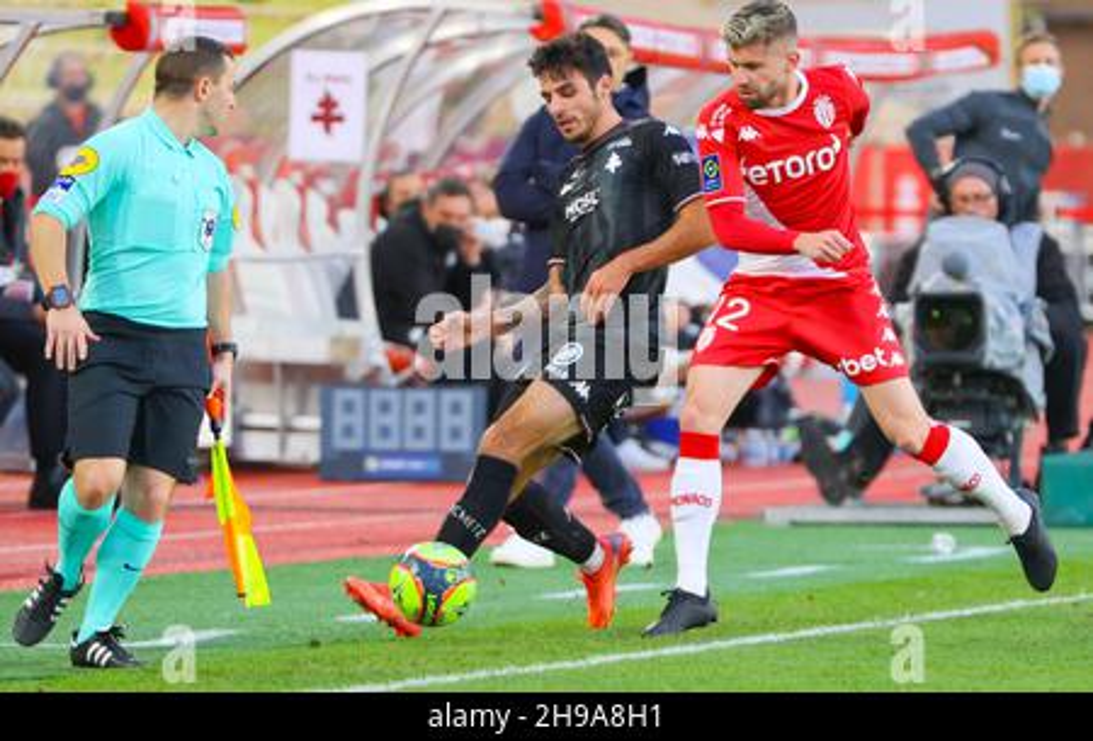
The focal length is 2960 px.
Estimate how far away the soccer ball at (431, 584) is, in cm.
982.0
